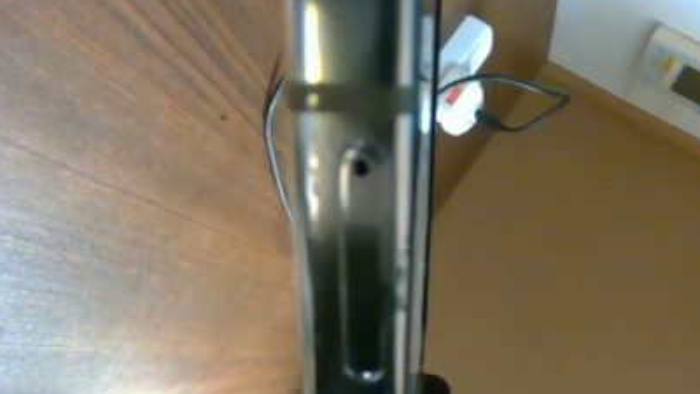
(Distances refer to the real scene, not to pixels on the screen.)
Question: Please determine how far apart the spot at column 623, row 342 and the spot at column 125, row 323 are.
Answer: 28.0 inches.

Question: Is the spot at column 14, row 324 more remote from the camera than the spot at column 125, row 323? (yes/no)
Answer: No.

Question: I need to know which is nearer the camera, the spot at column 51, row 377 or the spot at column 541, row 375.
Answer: The spot at column 51, row 377.

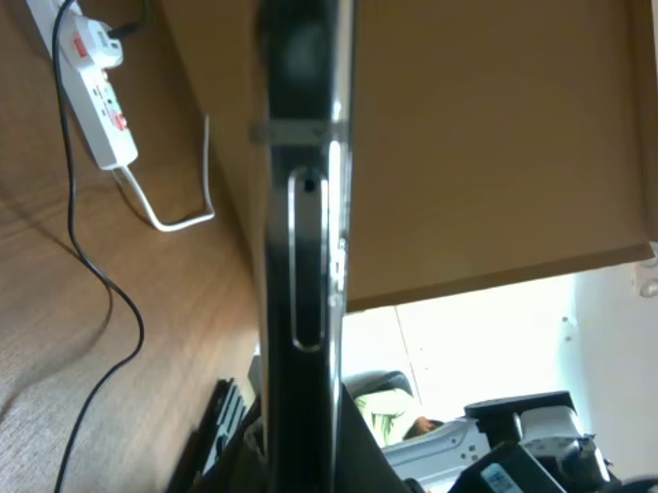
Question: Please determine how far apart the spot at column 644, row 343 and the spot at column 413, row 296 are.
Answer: 94.8 inches.

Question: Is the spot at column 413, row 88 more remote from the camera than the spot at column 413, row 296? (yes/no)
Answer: No.

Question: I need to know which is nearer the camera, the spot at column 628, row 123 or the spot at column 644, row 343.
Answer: The spot at column 628, row 123.

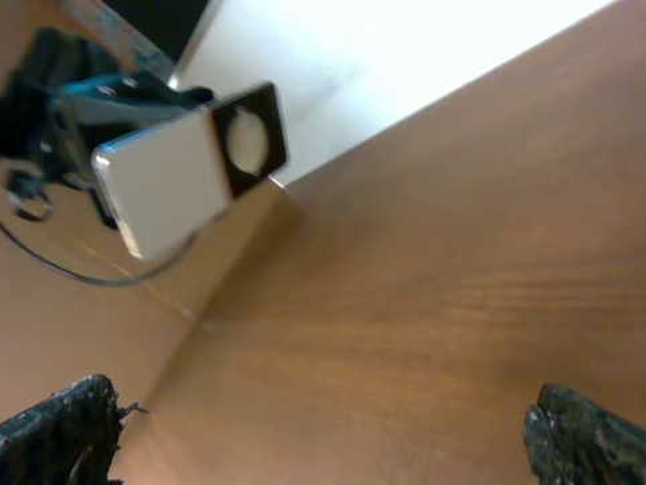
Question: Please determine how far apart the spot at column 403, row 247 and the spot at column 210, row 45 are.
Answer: 24.4 inches.

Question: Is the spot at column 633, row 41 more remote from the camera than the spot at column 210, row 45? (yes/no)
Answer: No.

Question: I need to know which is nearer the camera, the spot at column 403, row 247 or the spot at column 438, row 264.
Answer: The spot at column 438, row 264.

